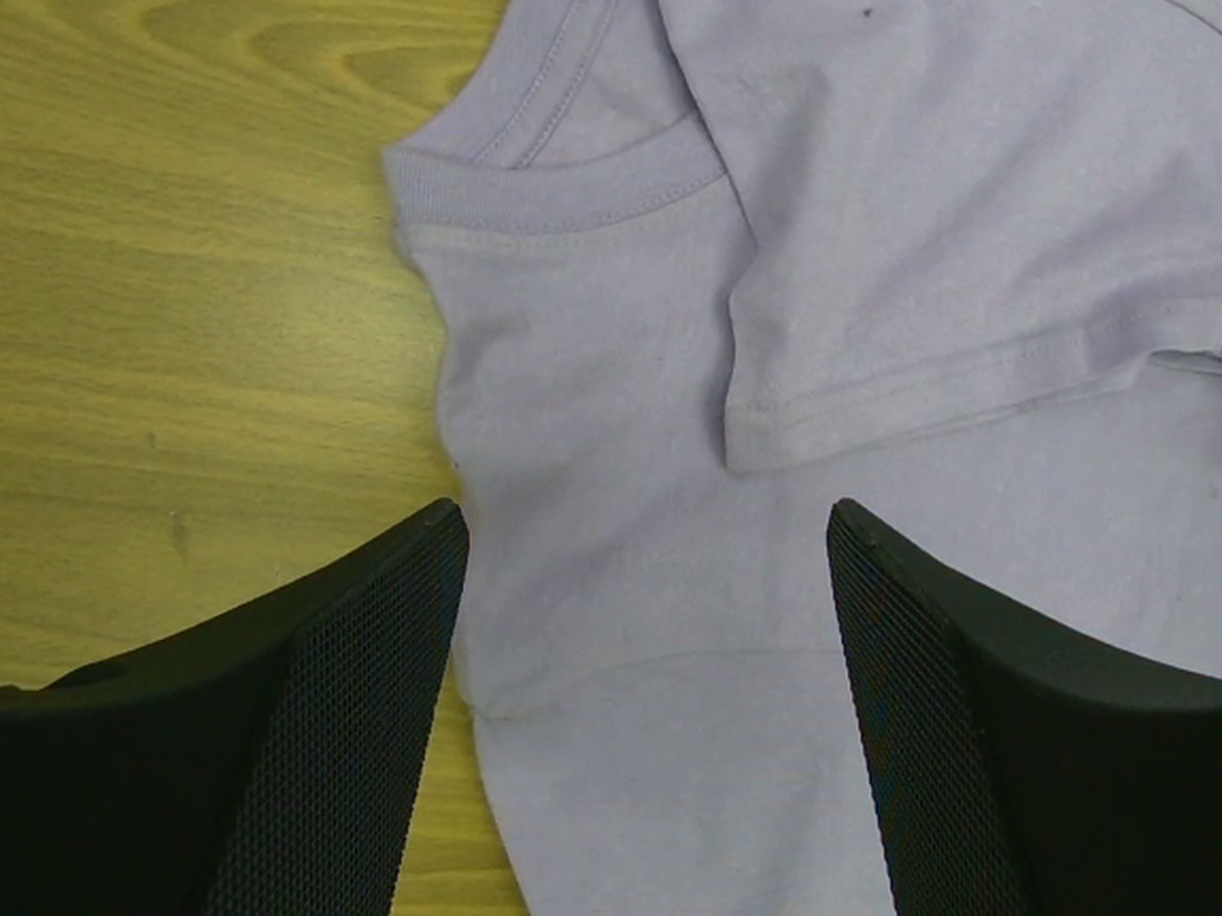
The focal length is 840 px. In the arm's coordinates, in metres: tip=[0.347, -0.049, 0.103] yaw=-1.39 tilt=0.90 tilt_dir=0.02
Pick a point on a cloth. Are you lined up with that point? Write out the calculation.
Cloth: pixel (651, 666)
Going straight down, the gripper lands at: (595, 485)
Gap right in the picture ≈ 0.016 m
Gap up in the picture ≈ -0.053 m
Picture right, in the arm's axes = (cos(yaw), sin(yaw)) = (cos(-1.39), sin(-1.39)) = (0.180, -0.984)
Picture up, in the arm's axes = (-sin(yaw), cos(yaw)) = (0.984, 0.180)
Move = gap right × picture right + gap up × picture up = 0.016 × (0.180, -0.984) + (-0.053) × (0.984, 0.180) = (-0.049, -0.025) m
New position = tip + move = (0.347, -0.049) + (-0.049, -0.025) = (0.298, -0.074) m
Distance to move = √((-0.049)² + (-0.025)²) = 0.055 m
Lined up (within 0.02 m)? 0.055 ≥ 0.02, so no
